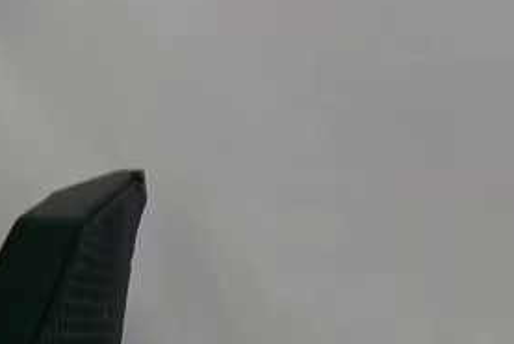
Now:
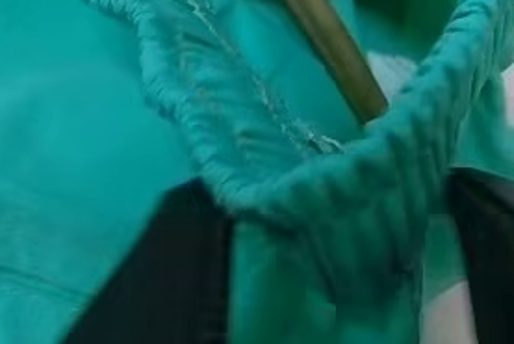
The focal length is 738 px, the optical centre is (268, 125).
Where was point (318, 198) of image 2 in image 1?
out of view
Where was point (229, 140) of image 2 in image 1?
out of view
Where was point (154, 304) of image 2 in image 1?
on the gripper
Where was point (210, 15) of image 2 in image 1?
out of view
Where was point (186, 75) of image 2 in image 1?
out of view
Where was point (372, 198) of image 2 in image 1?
out of view
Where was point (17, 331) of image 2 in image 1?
out of view
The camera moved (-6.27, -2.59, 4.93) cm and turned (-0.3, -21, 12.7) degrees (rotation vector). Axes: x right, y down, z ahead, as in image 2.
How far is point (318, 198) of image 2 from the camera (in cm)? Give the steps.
In image 1: out of view, so can't triangulate
Depth by eye: about 7.9 cm
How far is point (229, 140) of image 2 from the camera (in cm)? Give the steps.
In image 1: out of view, so can't triangulate
Depth by eye: about 9.2 cm
